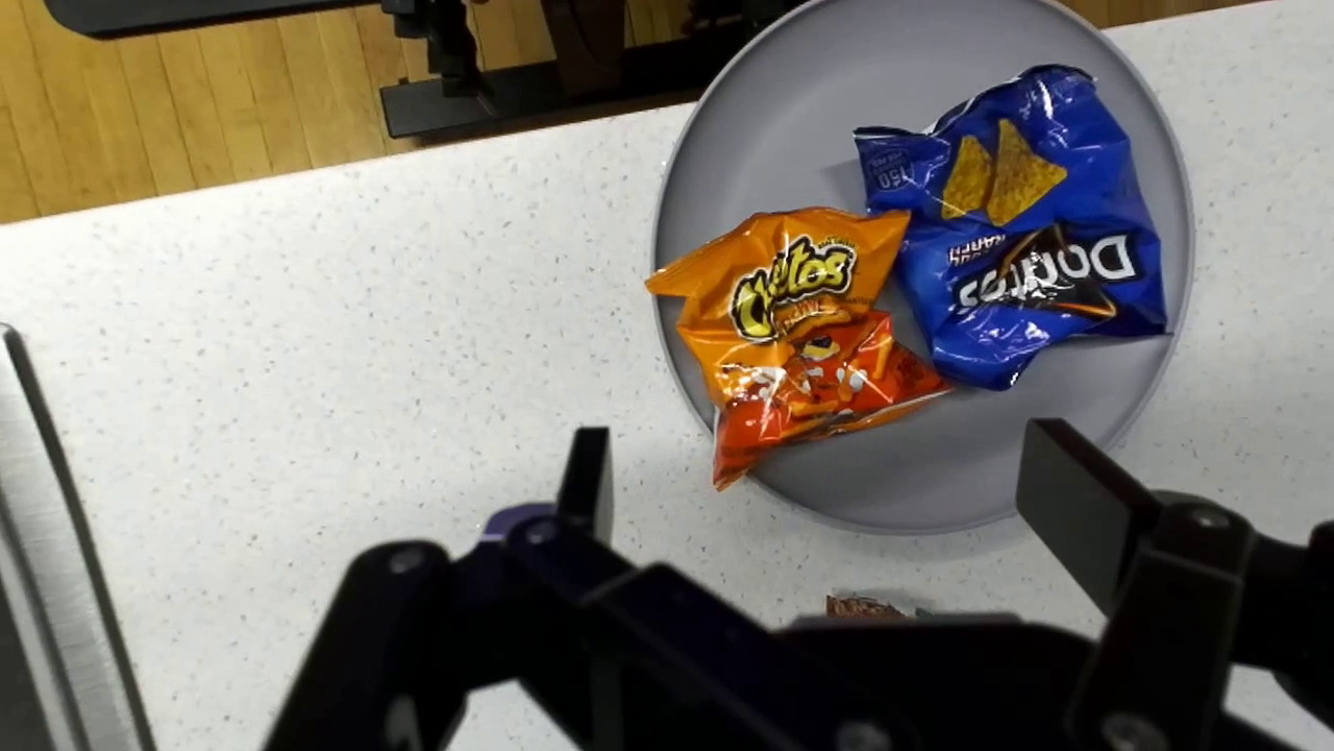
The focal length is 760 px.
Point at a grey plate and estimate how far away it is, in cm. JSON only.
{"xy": [863, 61], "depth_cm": 36.2}
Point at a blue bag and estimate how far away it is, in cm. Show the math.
Pixel: (1026, 269)
Endpoints: (896, 271), (1138, 187)
Apparent size = √((1138 − 896)² + (271 − 187)²) = 256 px
True size ≈ 11.3 cm
Depth = focal length × true size ÷ apparent size = 760 × 11.3 ÷ 256 = 33.5 cm
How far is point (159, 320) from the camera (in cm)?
35.9
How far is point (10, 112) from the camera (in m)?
1.150
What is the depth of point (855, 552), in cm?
39.8
